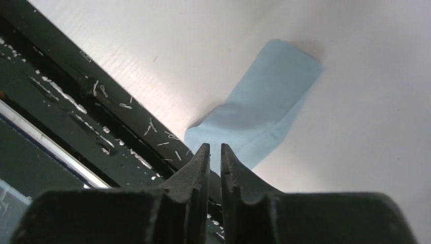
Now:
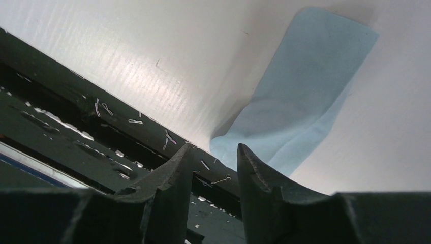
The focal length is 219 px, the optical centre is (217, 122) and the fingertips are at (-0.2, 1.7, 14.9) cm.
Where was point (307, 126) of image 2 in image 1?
[265, 131]
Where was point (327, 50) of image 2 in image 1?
[286, 74]
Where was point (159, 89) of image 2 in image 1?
[152, 80]
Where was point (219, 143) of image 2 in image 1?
[193, 135]
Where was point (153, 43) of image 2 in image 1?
[155, 43]
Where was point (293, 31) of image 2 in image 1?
[264, 55]
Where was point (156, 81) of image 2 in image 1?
[151, 73]
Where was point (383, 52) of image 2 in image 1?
[327, 82]
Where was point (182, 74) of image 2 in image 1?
[173, 72]
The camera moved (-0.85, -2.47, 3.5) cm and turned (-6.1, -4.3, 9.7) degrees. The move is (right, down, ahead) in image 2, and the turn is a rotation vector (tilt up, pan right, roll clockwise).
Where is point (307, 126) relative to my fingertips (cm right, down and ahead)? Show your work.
Same point in image 1: (265, 131)
Lens distortion: small
With the camera's turn undone = (265, 131) rotated by (6.1, 4.3, -9.7) degrees = (282, 98)
Shift in y = 98 - 126 = -28 px
Pixels from centre = 98 - 122 = -24 px
Depth = (focal length × move down - pixels from centre × move ahead) / shift = (219 × (-2.47) - (-24) × 3.5) / (-28) = (-540.93 - (-84)) / (-28) = -456.93 / (-28) = 16.3 cm
Right of the camera = (x - centre x) × depth / focal length = (307 - 217) × 16.3 / 219 = 6.7 cm
Down from the camera = (y - centre y) × depth / focal length = (126 - 122) × 16.3 / 219 = 0.3 cm
Offset = (right, down, depth) - fingertips = (6.7, 0.3, 16.3) - (-0.2, 1.7, 14.9) = (6.9, -1.4, 1.4) cm
Between the fingers? no
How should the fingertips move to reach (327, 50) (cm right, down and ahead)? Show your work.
Same point in image 1: (286, 74)
Lens distortion: small
With the camera's turn undone = (286, 74) rotated by (6.1, 4.3, -9.7) degrees = (295, 34)
Shift in x = 295 - 327 = -32 px
Pixels from centre = 295 - 217 = 78 px
Depth = (focal length × move right - pixels from centre × move ahead) / shift = (219 × (-0.85) - 78 × 3.5) / (-32) = (-186.15 - 273) / (-32) = -459.15 / (-32) = 14.3 cm
Right of the camera = (x - centre x) × depth / focal length = (327 - 217) × 14.3 / 219 = 7.2 cm
Down from the camera = (y - centre y) × depth / focal length = (50 - 122) × 14.3 / 219 = -4.7 cm
Offset = (right, down, depth) - fingertips = (7.2, -4.7, 14.3) - (-0.2, 1.7, 14.9) = (7.4, -6.4, -0.6) cm
Between the fingers? no
